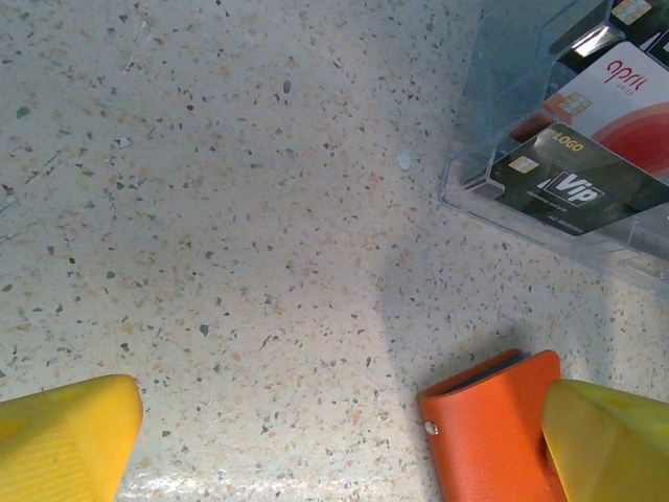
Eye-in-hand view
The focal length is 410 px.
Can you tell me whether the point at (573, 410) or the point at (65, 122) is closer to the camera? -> The point at (573, 410)
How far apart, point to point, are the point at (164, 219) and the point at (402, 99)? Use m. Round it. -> Approx. 0.12m
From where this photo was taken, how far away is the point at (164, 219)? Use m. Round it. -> Approx. 0.15m
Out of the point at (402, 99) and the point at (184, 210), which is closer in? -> The point at (184, 210)
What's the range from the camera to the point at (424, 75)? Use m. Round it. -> Approx. 0.20m
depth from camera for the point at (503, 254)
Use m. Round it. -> Approx. 0.22m
